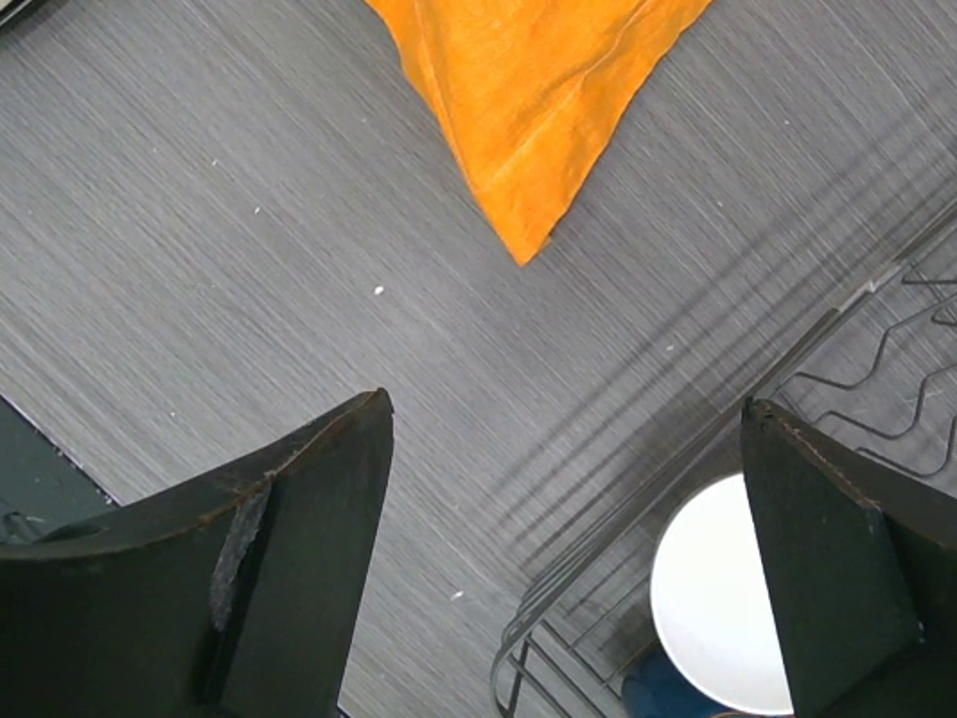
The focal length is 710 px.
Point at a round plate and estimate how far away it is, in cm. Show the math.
Position in the image: (711, 609)
Endpoints: (687, 500), (733, 707)
Size in the image = sqrt((733 - 687)**2 + (707 - 500)**2) = 212 px
Physical size ~ 10.2 cm
Depth = focal length * physical size / size in the image = 710 * 10.2 / 212 = 34.2 cm
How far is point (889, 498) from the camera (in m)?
0.089
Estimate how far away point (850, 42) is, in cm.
42.0
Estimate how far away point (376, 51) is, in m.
0.394
